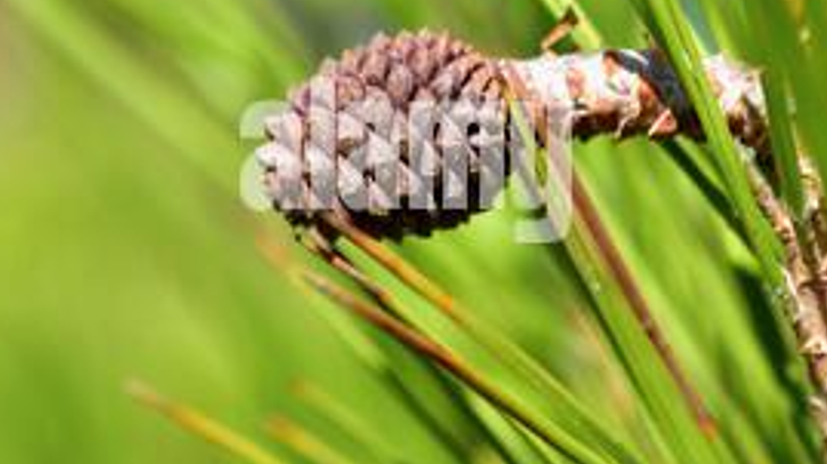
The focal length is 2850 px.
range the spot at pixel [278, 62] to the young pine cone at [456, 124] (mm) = 74
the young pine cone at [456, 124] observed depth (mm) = 235
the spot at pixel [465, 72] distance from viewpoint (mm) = 237
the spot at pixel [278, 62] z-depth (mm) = 307
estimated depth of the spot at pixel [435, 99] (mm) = 236
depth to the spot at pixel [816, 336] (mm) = 241
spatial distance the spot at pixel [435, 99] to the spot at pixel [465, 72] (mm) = 3
